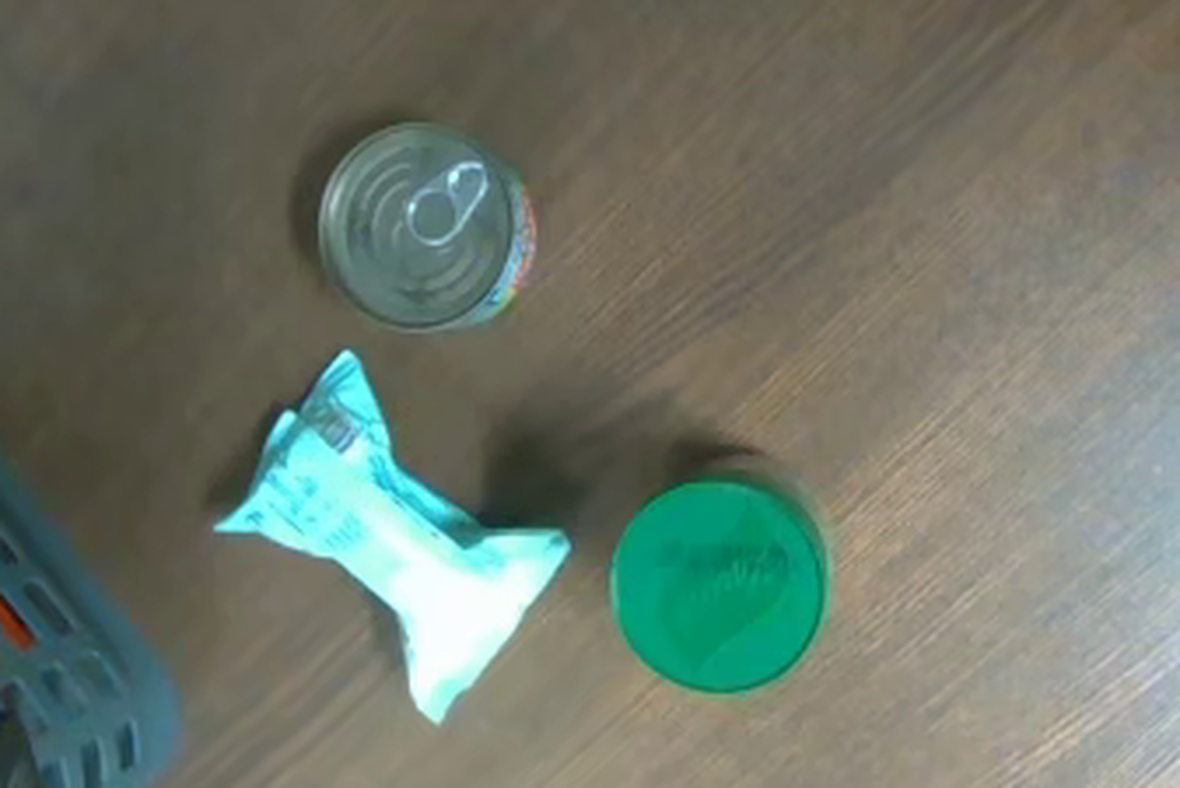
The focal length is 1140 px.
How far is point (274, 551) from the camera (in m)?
0.47
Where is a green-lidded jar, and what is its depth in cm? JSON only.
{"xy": [723, 548], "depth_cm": 34.6}
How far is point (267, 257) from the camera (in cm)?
46.3
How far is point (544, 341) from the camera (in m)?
0.44
